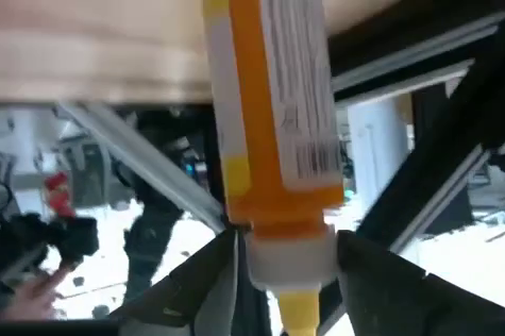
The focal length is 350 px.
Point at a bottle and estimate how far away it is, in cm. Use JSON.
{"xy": [266, 33], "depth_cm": 8.4}
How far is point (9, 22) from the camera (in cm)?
10.7
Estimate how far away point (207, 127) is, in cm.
27.3
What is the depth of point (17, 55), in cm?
13.0
